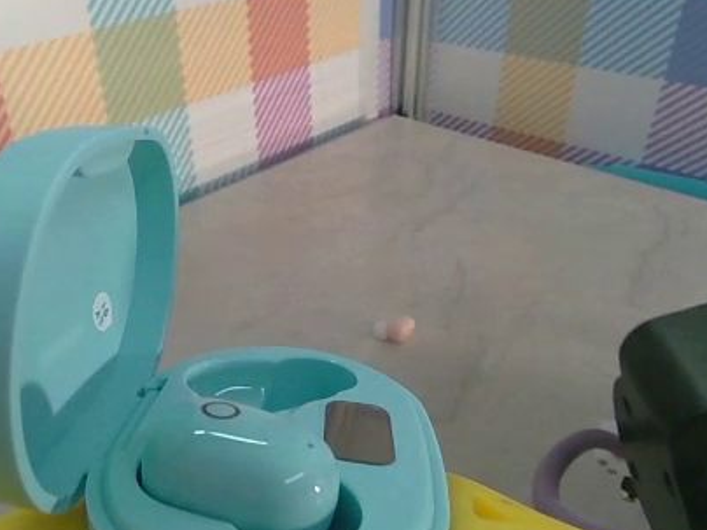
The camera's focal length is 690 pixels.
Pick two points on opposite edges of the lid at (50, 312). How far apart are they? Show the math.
Real size ≈ 3.7 cm
Edges: (7, 501), (93, 128)
Size in pixels = √((93 - 7)² + (501 - 128)²) = 383 px
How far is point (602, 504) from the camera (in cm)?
34.3
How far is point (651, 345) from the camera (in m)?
0.176
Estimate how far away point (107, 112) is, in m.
0.605
